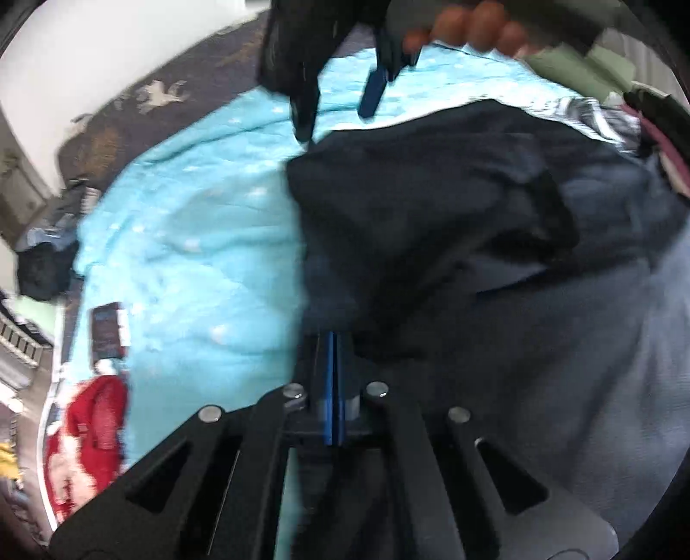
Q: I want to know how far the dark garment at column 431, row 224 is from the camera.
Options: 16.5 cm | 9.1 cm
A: 16.5 cm
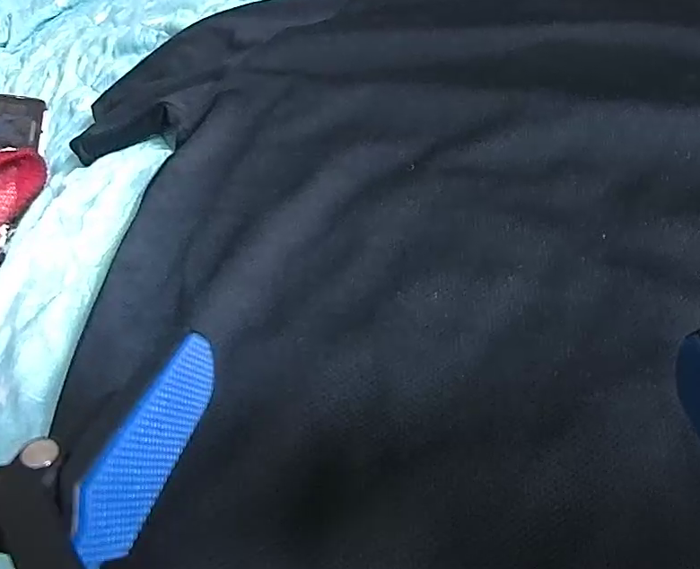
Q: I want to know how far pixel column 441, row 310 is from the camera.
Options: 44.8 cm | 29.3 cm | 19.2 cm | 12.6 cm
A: 19.2 cm
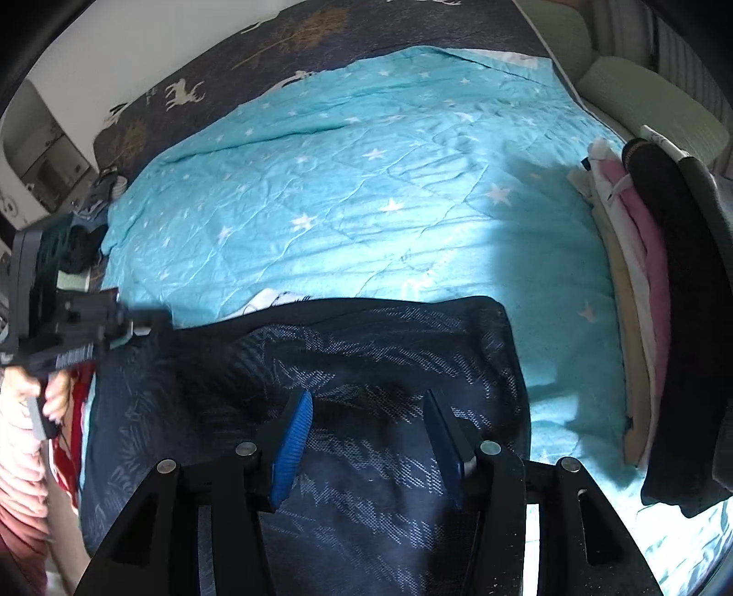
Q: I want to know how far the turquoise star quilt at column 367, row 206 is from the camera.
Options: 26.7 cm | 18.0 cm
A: 26.7 cm
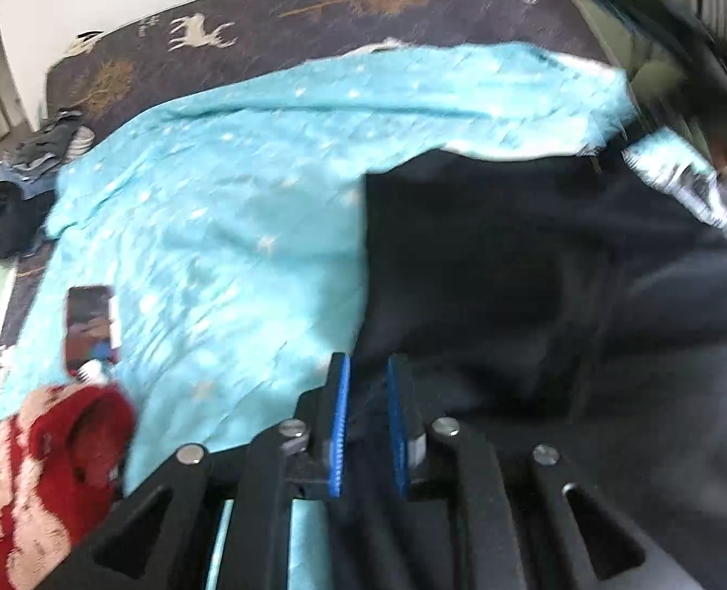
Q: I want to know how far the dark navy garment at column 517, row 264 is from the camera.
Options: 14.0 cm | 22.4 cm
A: 22.4 cm
